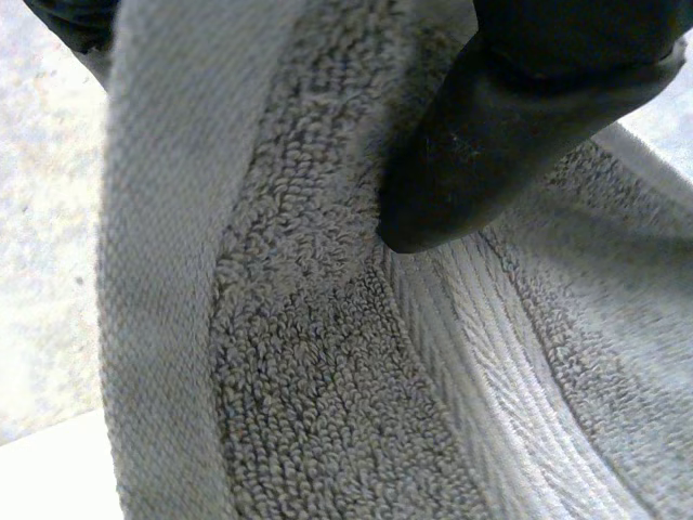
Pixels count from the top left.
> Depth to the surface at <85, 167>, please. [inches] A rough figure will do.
17 in
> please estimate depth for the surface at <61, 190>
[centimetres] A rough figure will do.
43 cm
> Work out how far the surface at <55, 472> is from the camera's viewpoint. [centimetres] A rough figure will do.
32 cm
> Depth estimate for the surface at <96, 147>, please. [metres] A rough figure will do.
0.45 m
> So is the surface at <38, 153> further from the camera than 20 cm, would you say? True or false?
true
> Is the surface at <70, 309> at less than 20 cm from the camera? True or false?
false
